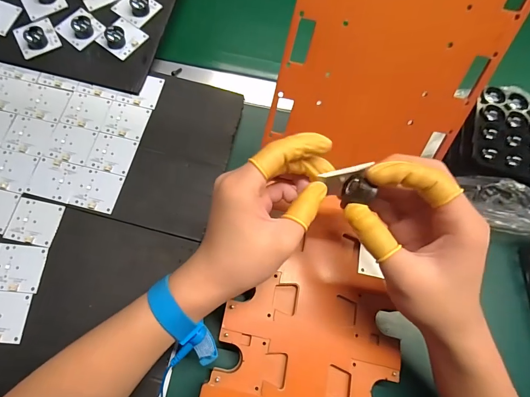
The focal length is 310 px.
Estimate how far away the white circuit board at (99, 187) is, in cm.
32.7
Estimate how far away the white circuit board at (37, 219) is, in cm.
31.3
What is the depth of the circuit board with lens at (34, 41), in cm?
37.0
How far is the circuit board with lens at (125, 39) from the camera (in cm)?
37.4
